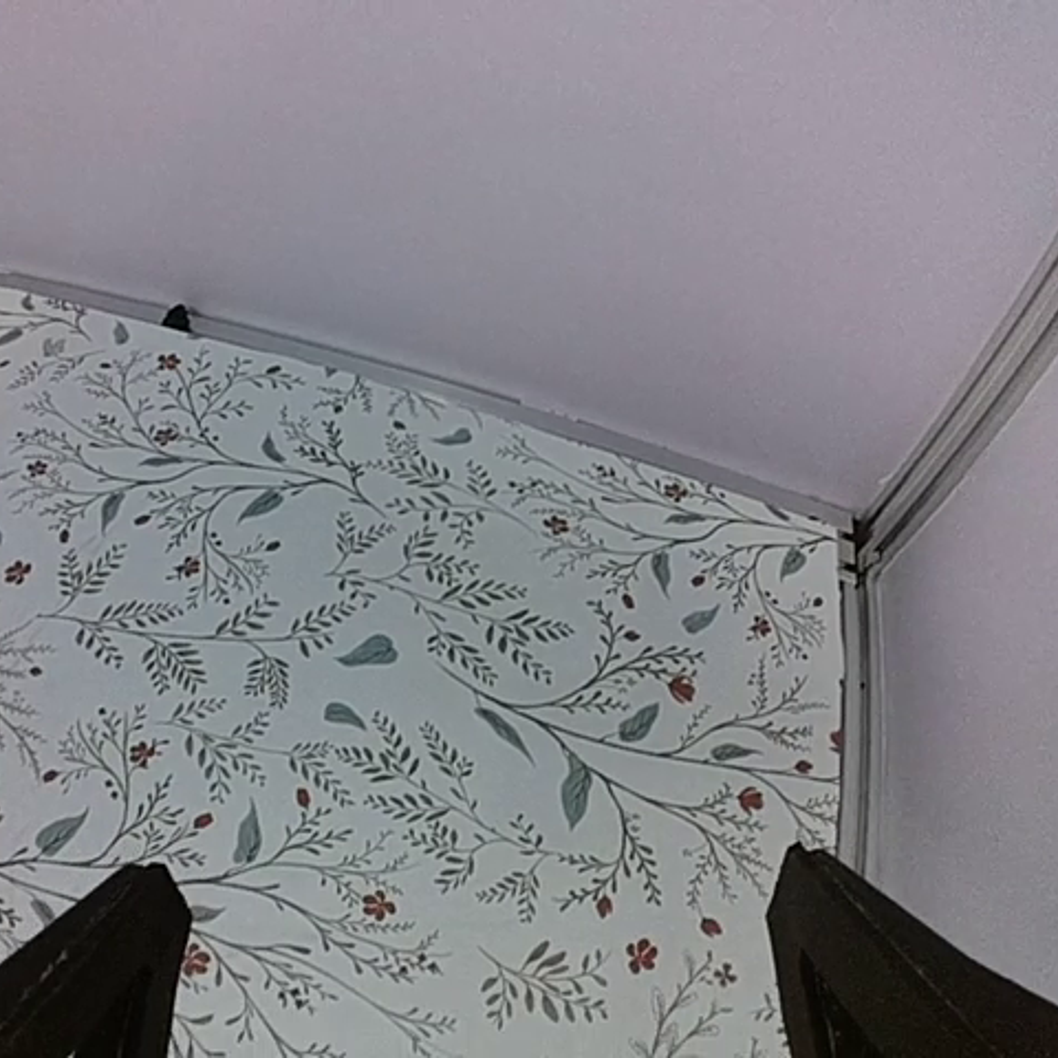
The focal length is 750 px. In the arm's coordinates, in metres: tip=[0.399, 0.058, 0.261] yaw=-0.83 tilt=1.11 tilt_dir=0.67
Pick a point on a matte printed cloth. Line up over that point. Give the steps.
Matte printed cloth: pixel (452, 695)
Spot straight below the gripper: (400, 989)
Gap right in the image ≈ 0.025 m
Gap up in the image ≈ 0.150 m
Image right, in the arm's axes = (cos(yaw), sin(yaw)) = (cos(-0.83), sin(-0.83)) = (0.675, -0.738)
Image up, in the arm's axes = (-sin(yaw), cos(yaw)) = (0.738, 0.675)
Move = gap right × image right + gap up × image up = 0.025 × (0.675, -0.738) + 0.150 × (0.738, 0.675) = (0.128, 0.083) m
Goal = tip + move = (0.399, 0.058) + (0.128, 0.083) = (0.527, 0.141) m
Distance to move = √(0.128² + 0.083²) = 0.153 m
Lined up already (within 0.02 m)? 0.153 ≥ 0.02, so no
